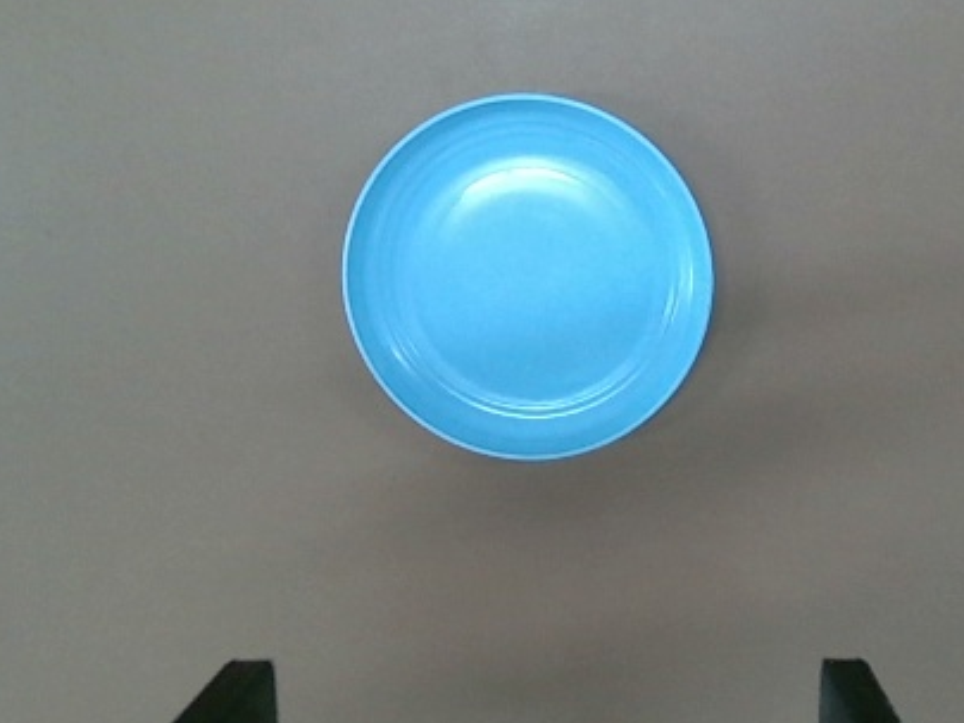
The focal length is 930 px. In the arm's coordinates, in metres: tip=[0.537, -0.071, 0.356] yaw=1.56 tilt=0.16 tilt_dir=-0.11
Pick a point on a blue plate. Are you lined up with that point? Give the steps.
Blue plate: at (531, 262)
Spot straight below the gripper: (599, 288)
Gap right in the picture ≈ -0.037 m
Gap up in the picture ≈ 0.015 m
Picture right, in the arm's axes = (cos(yaw), sin(yaw)) = (cos(1.56), sin(1.56)) = (0.011, 1.000)
Picture up, in the arm's axes = (-sin(yaw), cos(yaw)) = (-1.000, 0.011)
Move = gap right * picture right + gap up * picture up = -0.037 * (0.011, 1.000) + 0.015 * (-1.000, 0.011) = (-0.015, -0.037) m
New position = tip + move = (0.537, -0.071) + (-0.015, -0.037) = (0.522, -0.108) m
Length of the move = sqrt((-0.015)^2 + (-0.037)^2) = 0.040 m
Lined up (within 0.02 m)? 0.040 >= 0.02, so no
